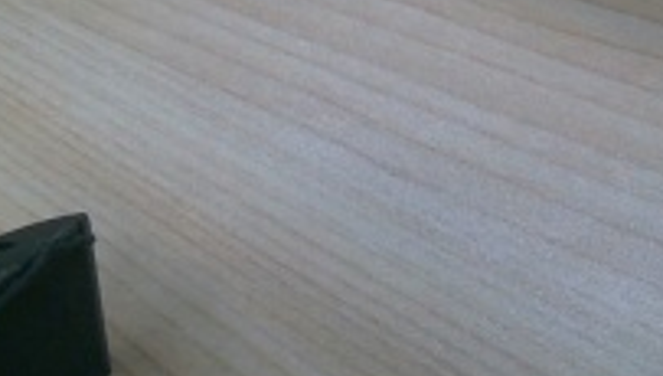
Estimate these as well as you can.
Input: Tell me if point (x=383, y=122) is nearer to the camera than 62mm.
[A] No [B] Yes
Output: [A]
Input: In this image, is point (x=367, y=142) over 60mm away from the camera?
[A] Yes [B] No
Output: [A]
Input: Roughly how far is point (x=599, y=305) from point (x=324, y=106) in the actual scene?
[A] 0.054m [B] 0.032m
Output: [A]
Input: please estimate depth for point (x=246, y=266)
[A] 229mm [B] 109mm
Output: [B]
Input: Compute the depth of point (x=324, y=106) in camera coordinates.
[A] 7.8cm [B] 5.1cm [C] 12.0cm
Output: [C]
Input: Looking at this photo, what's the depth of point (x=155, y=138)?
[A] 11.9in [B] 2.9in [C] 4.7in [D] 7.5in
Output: [C]
